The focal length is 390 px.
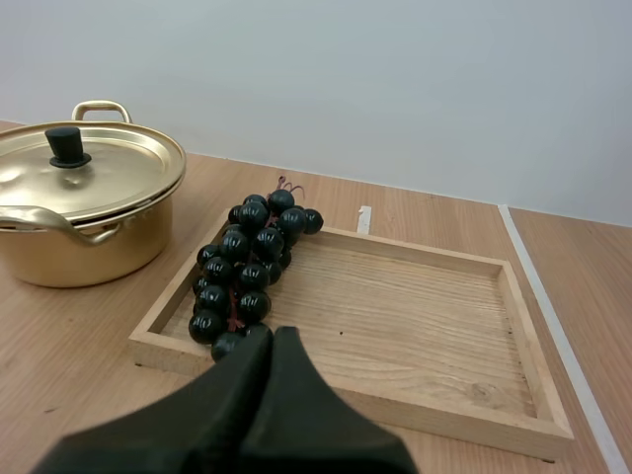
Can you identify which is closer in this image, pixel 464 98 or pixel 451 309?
pixel 451 309

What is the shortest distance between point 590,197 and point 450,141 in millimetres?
179

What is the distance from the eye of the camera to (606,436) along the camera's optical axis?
0.24m

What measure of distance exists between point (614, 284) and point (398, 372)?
0.26 meters

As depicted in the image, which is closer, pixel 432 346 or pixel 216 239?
pixel 432 346

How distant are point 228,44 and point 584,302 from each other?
44.0cm

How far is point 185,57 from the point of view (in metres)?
0.44

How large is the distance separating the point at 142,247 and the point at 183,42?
0.26 meters

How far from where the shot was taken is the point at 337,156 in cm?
47.5

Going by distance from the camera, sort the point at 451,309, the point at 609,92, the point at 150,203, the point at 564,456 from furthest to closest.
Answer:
the point at 609,92, the point at 451,309, the point at 150,203, the point at 564,456

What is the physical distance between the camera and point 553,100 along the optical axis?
395 millimetres

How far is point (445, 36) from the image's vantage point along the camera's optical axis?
0.38m

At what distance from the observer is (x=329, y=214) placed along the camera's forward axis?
41.8 centimetres

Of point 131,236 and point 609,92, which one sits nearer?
point 131,236

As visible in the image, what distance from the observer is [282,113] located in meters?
0.46

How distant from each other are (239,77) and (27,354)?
0.34 m

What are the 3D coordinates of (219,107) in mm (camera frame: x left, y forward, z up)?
(121, 466, 162)

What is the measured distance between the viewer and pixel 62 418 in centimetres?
21.5

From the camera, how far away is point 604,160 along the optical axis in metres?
0.42

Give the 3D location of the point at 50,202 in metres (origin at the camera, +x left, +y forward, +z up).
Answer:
(0.181, 0.256, 0.025)

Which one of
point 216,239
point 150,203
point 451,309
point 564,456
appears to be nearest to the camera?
point 564,456

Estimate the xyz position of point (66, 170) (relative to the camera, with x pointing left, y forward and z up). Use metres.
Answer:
(0.189, 0.285, 0.052)

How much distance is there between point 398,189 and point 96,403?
0.38 m
